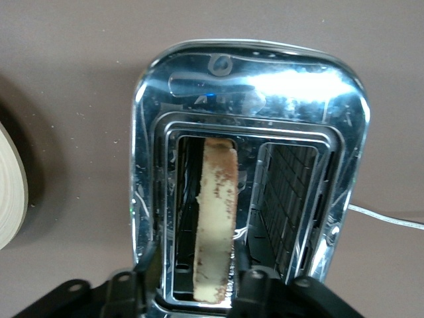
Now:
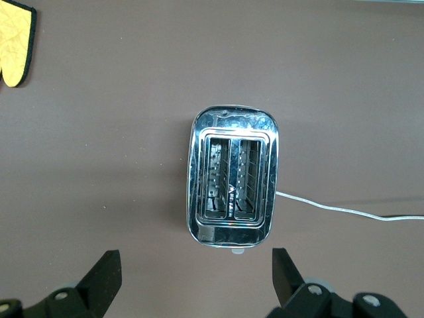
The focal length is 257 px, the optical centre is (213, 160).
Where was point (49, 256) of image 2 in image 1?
out of view
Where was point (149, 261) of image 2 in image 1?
hidden
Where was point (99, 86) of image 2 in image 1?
out of view
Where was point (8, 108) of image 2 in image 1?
out of view
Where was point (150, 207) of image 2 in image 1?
[104, 209]
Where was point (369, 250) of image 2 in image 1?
out of view
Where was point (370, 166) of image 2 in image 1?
out of view
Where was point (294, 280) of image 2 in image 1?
on the gripper
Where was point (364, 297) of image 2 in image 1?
on the gripper
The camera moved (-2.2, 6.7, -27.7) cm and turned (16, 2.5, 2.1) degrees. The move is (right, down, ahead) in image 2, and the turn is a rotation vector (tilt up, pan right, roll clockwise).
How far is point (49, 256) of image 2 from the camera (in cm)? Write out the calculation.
Match in image 1: out of view, so can't triangulate
Depth ≈ 61.4 cm
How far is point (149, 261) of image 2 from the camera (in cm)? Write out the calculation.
Match in image 1: hidden, so can't triangulate
Depth ≈ 62.8 cm
